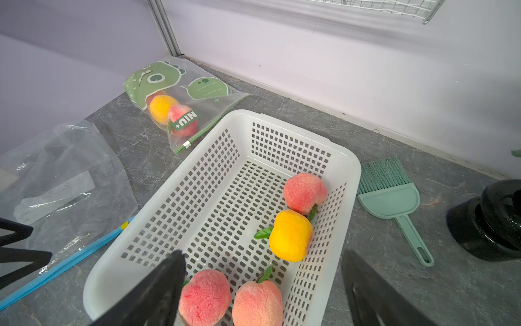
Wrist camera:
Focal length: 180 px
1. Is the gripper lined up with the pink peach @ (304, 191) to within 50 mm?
Nope
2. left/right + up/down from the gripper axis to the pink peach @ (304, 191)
Right: 71 mm and down: 97 mm
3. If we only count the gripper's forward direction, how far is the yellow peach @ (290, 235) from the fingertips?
134 mm
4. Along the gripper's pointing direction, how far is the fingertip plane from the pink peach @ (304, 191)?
191 mm
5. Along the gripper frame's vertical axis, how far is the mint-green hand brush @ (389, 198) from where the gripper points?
Down: 141 mm
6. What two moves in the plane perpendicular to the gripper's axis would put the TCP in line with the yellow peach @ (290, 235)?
Right: 41 mm and down: 131 mm
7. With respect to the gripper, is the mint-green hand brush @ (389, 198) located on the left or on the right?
Right
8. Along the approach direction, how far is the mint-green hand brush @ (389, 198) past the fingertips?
232 mm
